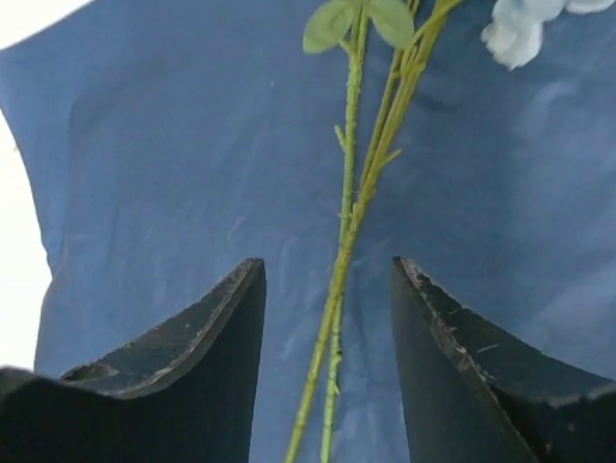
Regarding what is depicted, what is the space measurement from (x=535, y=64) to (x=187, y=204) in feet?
0.76

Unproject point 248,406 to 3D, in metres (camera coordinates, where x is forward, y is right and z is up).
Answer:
(0.124, -0.013, -0.039)

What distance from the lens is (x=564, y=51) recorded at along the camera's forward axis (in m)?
0.24

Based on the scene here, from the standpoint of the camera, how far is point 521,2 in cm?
22.7

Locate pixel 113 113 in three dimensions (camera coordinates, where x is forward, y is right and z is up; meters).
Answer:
(0.415, -0.146, 0.089)

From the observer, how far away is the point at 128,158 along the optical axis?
404 mm

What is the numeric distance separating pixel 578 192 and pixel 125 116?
313mm

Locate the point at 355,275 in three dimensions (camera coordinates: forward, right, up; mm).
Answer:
(305, 26, -24)

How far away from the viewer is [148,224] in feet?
1.28

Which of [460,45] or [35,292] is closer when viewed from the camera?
[460,45]

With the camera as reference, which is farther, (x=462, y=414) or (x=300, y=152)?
(x=300, y=152)

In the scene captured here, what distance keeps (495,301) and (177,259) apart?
212 mm

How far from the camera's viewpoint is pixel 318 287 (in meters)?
0.32

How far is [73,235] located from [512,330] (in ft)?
1.09

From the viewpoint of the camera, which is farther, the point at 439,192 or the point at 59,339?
the point at 59,339

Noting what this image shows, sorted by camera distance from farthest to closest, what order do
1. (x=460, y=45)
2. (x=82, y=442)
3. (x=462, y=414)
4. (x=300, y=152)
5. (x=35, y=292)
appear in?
(x=35, y=292), (x=300, y=152), (x=460, y=45), (x=462, y=414), (x=82, y=442)

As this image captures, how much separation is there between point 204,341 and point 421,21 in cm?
23.6

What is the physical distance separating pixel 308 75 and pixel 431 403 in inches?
10.30

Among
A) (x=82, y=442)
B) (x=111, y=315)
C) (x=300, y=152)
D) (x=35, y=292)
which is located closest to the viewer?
(x=82, y=442)

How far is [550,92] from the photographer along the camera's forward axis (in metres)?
0.25

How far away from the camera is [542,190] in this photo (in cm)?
25.1

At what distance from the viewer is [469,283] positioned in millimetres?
270

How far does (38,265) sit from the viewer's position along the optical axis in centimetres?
46.5
